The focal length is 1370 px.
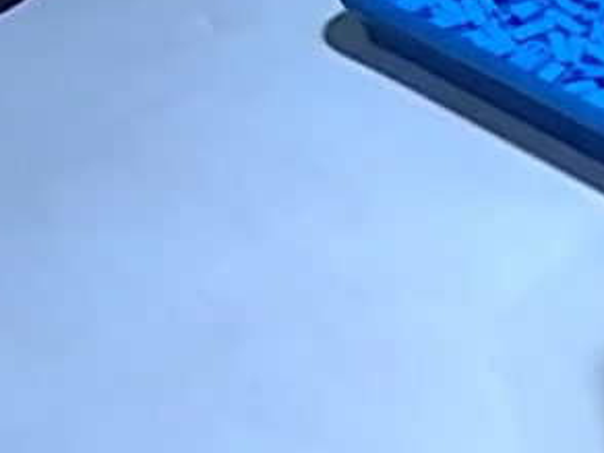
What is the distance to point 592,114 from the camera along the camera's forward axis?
0.677m

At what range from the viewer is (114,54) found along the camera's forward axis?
0.722 metres

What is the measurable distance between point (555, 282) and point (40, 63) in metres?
0.296

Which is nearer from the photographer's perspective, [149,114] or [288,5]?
[149,114]

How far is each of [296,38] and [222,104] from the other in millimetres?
69

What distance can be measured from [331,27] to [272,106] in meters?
0.062

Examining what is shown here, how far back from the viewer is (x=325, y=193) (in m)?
0.668

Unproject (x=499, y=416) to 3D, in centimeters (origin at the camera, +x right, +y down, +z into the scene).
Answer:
(8.3, 8.0, 58.2)

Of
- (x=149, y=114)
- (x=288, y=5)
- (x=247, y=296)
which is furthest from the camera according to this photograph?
(x=288, y=5)

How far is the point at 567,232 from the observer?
2.077 feet

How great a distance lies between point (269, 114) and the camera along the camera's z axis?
71.4 centimetres

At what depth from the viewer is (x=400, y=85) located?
71.7 cm

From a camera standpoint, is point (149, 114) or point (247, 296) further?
point (149, 114)

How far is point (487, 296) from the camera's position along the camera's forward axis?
608 mm

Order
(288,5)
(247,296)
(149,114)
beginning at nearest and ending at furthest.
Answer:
1. (247,296)
2. (149,114)
3. (288,5)

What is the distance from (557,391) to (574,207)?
0.099 m

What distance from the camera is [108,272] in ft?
2.063

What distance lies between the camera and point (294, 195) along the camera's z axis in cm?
66.7

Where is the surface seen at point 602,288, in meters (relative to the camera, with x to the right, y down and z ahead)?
(0.133, 0.027, 0.614)

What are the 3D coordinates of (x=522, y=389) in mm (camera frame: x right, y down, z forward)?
(93, 69, 588)

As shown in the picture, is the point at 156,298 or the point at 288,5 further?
the point at 288,5

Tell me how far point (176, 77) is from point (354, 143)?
10.2 centimetres

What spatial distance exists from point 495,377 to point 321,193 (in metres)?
0.134
